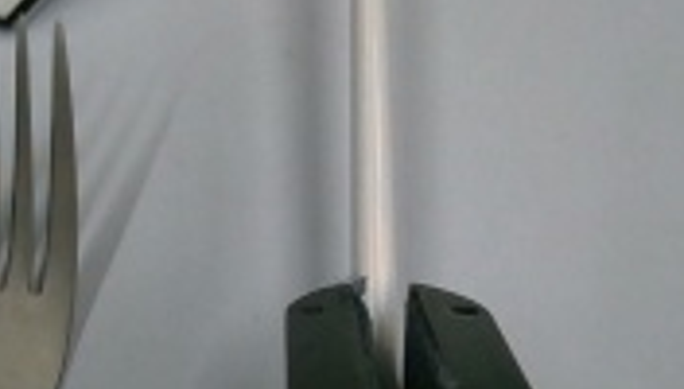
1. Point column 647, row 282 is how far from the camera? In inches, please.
5.4 in
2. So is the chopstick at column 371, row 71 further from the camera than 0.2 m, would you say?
nope
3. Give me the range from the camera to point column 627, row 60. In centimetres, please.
16.0 cm
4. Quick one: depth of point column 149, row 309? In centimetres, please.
13.1 cm
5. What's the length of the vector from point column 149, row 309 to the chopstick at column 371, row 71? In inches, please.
2.3 in
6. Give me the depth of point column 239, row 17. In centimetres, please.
16.1 cm
